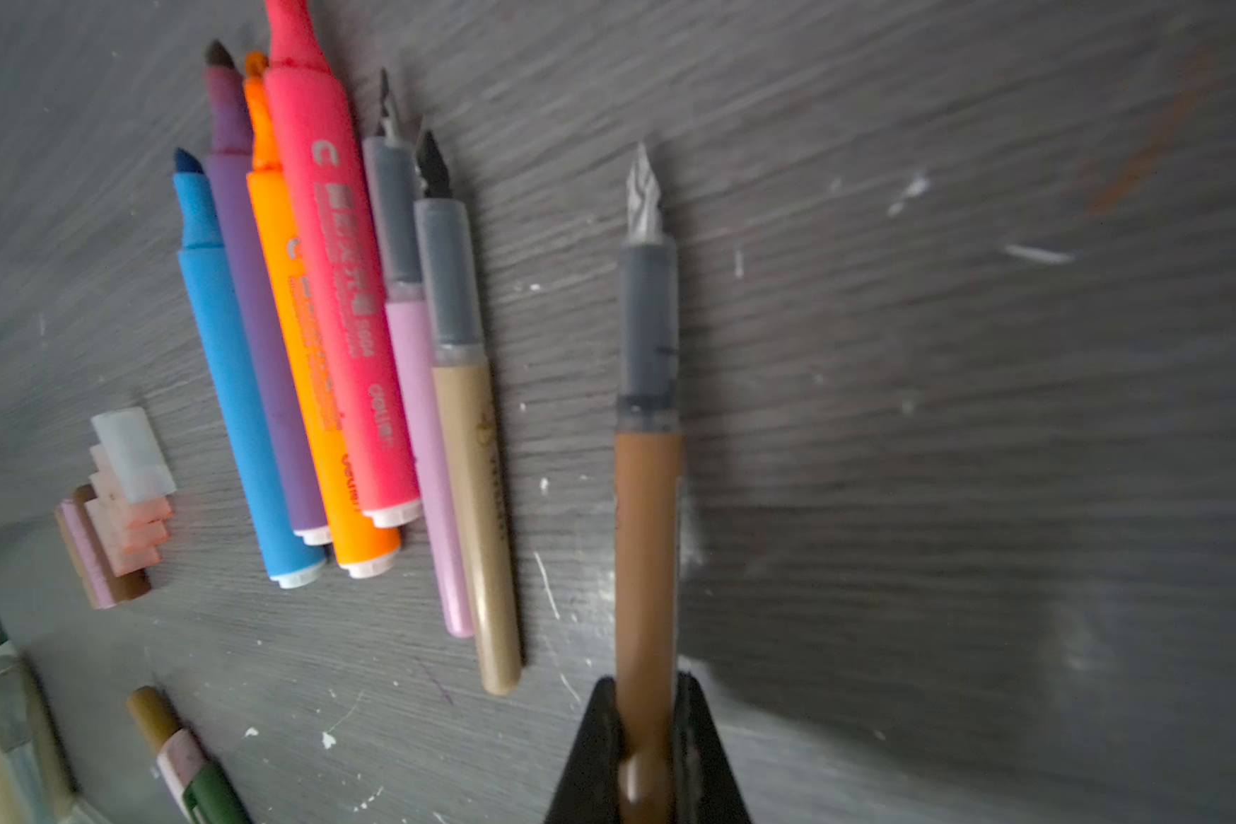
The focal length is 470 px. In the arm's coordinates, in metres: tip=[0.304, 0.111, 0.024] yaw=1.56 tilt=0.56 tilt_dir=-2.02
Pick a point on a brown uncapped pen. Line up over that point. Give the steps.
Brown uncapped pen: at (649, 514)
Going straight down, the gripper lands at: (670, 660)
Offset right in the picture ~ 0.006 m (measured parallel to the ground, though from here the point appears left of the landing spot)
Offset up in the picture ~ 0.041 m
Picture right, in the arm's axes = (cos(yaw), sin(yaw)) = (cos(1.56), sin(1.56)) = (0.011, 1.000)
Picture up, in the arm's axes = (-sin(yaw), cos(yaw)) = (-1.000, 0.011)
Move = offset right * picture right + offset up * picture up = 0.006 * (0.011, 1.000) + 0.041 * (-1.000, 0.011) = (-0.041, 0.006) m
New position = tip + move = (0.304, 0.111) + (-0.041, 0.006) = (0.263, 0.117) m
Distance to move = sqrt((-0.041)**2 + 0.006**2) = 0.041 m
Already lined up (within 0.02 m)? 0.041 >= 0.02, so no
